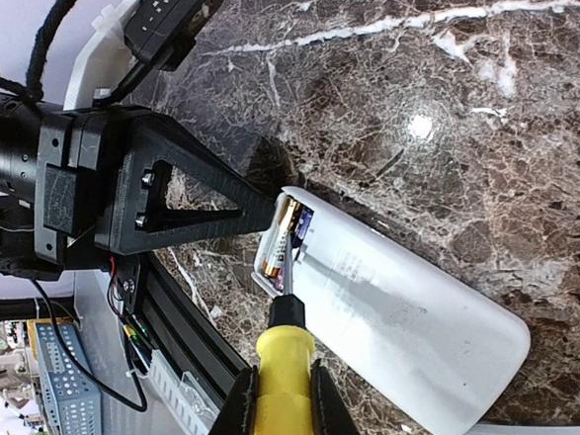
Given the spot at (x=149, y=415) and the spot at (x=561, y=333), return the one farther from the camera. Use a full sentence. Between the spot at (x=149, y=415) and the spot at (x=561, y=333), the object deeper in the scene is the spot at (x=149, y=415).
Does the gap between the lens and the spot at (x=365, y=124) exceed 40 centimeters? Nope.
Depth reading at the spot at (x=422, y=353)? A rough figure will do. Use a full sentence. The z-distance from the camera to the spot at (x=422, y=353) is 11 centimeters.
Let me know the depth of the spot at (x=288, y=347). A rough figure will do. Use a full sentence. The picture puts the spot at (x=288, y=347) at a depth of 10 centimeters.
distance camera the spot at (x=348, y=320)
A rough figure will do. Use a full sentence. The spot at (x=348, y=320) appears at a camera distance of 13 centimeters.
How far from the camera would you say the spot at (x=146, y=169) is? A rough figure will do. Use a full sentence. The spot at (x=146, y=169) is at a depth of 14 centimeters.
